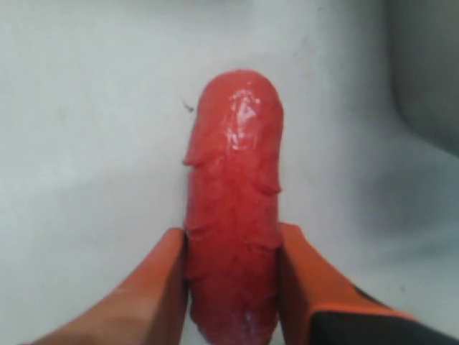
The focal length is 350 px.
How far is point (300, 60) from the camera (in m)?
0.120
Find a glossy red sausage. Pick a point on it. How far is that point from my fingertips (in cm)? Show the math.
Where the fingertips would meet: at (233, 256), depth: about 12.0 cm
Glossy red sausage: at (232, 226), depth: about 9.8 cm
Ahead = object depth - fingertip depth = 9.8 - 12.0 = -2.2 cm
Right of the fingertips: about -0.1 cm
Down from the fingertips: about -1.5 cm
Distance = sqrt(ahead^2 + right^2 + down^2) = sqrt((-2.2)^2 + (-0.1)^2 + (-1.5)^2) = 2.7 cm
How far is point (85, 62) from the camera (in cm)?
11.2
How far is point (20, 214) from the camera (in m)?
0.120
